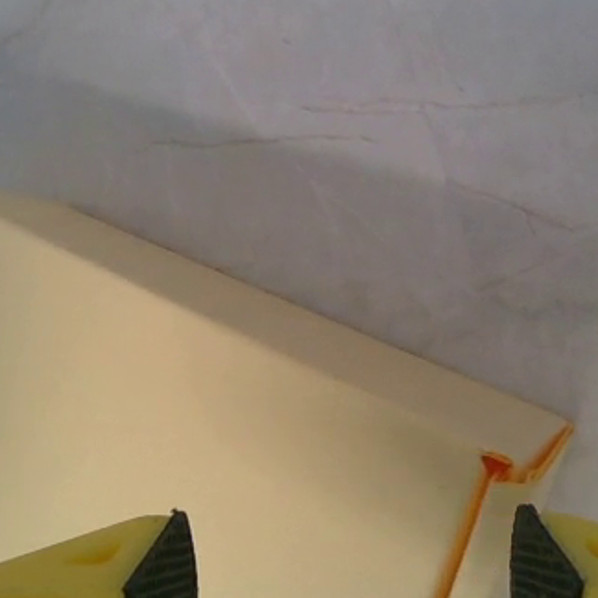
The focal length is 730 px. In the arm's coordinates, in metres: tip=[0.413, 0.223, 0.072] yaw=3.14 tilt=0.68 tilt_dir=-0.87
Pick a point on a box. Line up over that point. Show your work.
Box: pixel (185, 390)
Where the gripper would land: (404, 519)
Gap right in the image ≈ -0.038 m
Gap up in the image ≈ 0.018 m
Image right, in the arm's axes = (cos(yaw), sin(yaw)) = (cos(3.14), sin(3.14)) = (-1.000, 0.002)
Image up, in the arm's axes = (-sin(yaw), cos(yaw)) = (-0.002, -1.000)
Move = gap right · image right + gap up · image up = -0.038 · (-1.000, 0.002) + 0.018 · (-0.002, -1.000) = (0.038, -0.018) m
New position = tip + move = (0.413, 0.223) + (0.038, -0.018) = (0.451, 0.205) m
Distance to move = √(0.038² + (-0.018)²) = 0.042 m
Lined up to begin with (within 0.02 m)? 0.042 ≥ 0.02, so no
